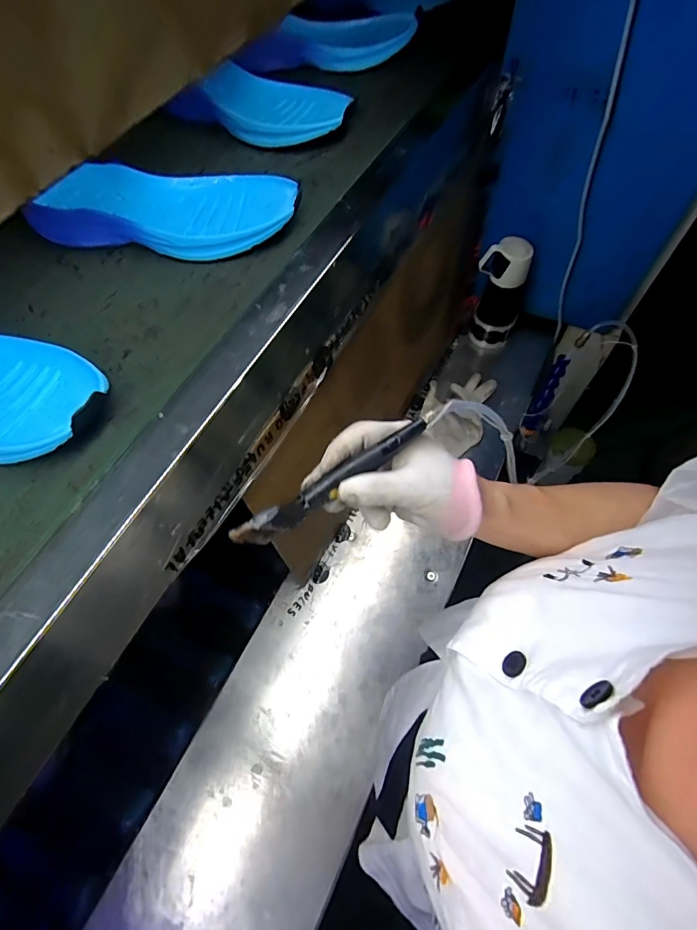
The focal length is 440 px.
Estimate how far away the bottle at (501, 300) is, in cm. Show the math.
Edge pixels: (512, 236), (483, 350)
Real span across the view ≈ 22.5 cm
Span in pixels = sqrt((512 - 483)^2 + (350 - 236)^2) = 118 px
Depth = focal length * real span / span in pixels = 440 * 22.5 / 118 = 83.9 cm
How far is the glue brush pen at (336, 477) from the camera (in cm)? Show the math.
Edge pixels: (234, 542), (428, 419)
Real span across the view ≈ 15.7 cm
Span in pixels = sqrt((428 - 234)^2 + (542 - 419)^2) = 230 px
Depth = focal length * real span / span in pixels = 440 * 15.7 / 230 = 30.0 cm
